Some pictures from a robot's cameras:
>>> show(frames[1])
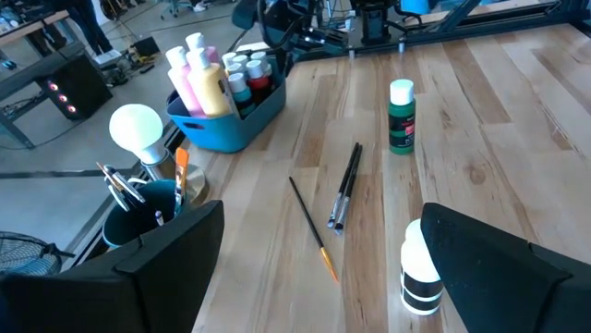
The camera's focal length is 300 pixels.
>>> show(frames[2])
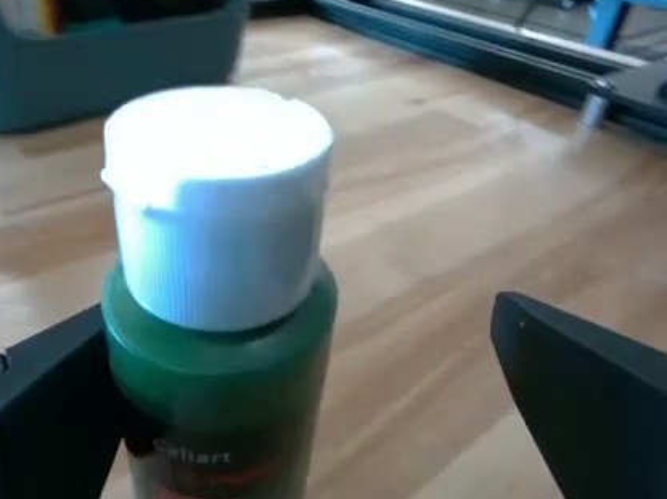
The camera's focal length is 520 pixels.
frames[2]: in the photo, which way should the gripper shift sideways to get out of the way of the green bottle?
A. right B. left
A.
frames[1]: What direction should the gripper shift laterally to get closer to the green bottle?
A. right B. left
A.
